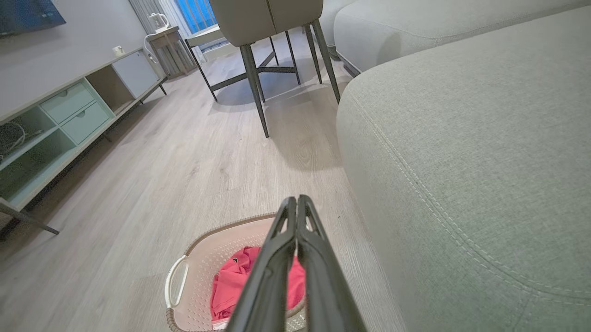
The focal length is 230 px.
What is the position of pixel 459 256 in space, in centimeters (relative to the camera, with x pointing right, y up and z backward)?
(15.7, -8.9, -21.5)

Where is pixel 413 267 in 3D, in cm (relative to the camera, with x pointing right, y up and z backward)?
(14.1, -12.5, -26.9)

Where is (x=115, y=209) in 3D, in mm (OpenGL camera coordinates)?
(-847, -217, -1057)

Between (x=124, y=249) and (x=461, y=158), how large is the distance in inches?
41.06

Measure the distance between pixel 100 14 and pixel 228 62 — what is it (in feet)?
4.354

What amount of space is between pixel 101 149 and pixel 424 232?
7.619 feet

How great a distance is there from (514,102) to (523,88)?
0.030 meters

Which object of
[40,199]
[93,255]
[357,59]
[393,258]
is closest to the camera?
[393,258]

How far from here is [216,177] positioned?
99.6 centimetres

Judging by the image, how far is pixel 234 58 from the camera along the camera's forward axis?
3035 mm

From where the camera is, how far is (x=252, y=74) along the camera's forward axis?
1.027 metres

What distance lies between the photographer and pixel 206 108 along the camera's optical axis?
1.763 m

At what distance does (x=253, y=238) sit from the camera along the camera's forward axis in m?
0.570

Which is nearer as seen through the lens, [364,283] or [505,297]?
[505,297]

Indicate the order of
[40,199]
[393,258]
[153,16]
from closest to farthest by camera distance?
[393,258] < [40,199] < [153,16]

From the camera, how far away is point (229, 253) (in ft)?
1.906

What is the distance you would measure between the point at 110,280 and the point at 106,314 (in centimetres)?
12.7

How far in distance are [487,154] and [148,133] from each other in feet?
6.562

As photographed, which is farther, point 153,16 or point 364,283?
point 153,16

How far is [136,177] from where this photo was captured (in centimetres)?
123.9

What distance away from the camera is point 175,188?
103.5 centimetres

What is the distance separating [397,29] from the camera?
0.749 metres

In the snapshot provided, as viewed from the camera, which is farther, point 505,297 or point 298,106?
point 298,106
